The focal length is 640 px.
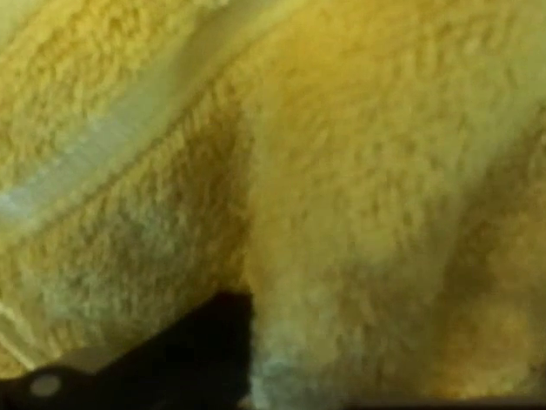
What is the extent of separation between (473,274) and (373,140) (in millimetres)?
38

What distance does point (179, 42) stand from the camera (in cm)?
11.4

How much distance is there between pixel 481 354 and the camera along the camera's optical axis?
138 mm

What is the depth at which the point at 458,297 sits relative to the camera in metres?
0.134

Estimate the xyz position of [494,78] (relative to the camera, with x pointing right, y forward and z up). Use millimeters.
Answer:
(39, 113, 23)

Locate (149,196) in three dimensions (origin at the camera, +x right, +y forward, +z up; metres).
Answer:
(-0.024, 0.126, 0.002)

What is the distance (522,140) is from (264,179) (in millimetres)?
50

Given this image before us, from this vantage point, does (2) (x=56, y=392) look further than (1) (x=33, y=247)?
No

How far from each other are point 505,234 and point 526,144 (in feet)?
0.064

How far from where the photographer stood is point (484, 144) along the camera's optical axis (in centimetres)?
11.8

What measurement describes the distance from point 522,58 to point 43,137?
0.289 feet

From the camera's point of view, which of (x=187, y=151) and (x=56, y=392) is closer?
(x=56, y=392)

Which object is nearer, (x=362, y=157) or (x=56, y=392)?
(x=56, y=392)

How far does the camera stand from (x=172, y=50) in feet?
0.374

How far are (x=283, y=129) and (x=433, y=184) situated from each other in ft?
0.099

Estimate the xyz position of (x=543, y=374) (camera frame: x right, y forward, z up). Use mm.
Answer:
(58, 137, -36)

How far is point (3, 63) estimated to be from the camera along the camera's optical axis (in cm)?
11.6

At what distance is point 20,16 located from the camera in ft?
0.373

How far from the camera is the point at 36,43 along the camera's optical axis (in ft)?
0.374

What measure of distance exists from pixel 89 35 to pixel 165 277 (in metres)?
0.051

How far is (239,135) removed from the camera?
126 mm
